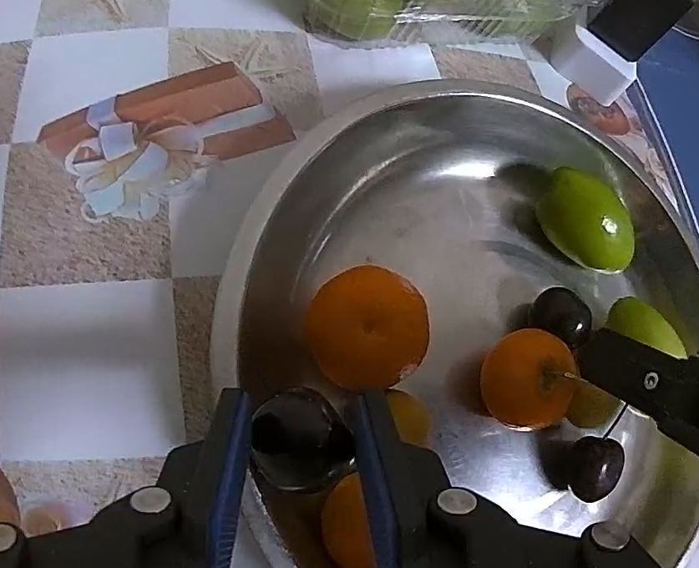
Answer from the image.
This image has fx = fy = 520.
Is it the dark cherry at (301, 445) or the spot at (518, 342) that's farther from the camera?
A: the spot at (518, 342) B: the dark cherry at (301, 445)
A
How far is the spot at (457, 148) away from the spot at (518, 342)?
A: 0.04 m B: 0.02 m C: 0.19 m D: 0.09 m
D
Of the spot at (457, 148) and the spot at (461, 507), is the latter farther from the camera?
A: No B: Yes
A
